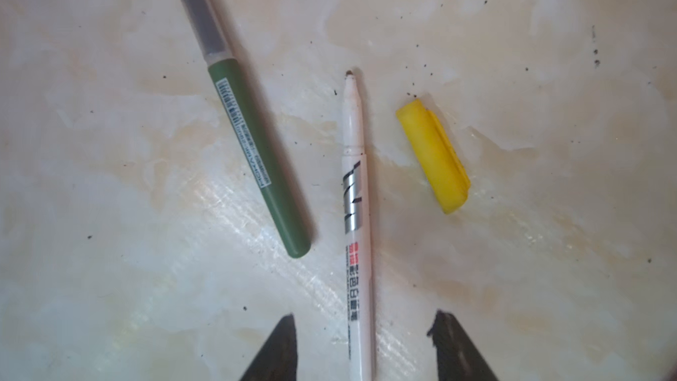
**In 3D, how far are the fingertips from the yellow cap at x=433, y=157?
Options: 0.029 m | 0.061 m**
0.061 m

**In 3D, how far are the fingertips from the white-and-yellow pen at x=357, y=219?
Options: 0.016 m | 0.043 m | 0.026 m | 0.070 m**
0.043 m

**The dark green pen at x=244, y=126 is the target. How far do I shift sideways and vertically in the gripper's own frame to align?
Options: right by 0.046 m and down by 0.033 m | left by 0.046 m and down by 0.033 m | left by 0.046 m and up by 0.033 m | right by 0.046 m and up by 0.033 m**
left by 0.046 m and up by 0.033 m

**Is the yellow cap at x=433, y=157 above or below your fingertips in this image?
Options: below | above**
above

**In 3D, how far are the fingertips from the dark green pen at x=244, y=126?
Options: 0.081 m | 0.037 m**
0.081 m

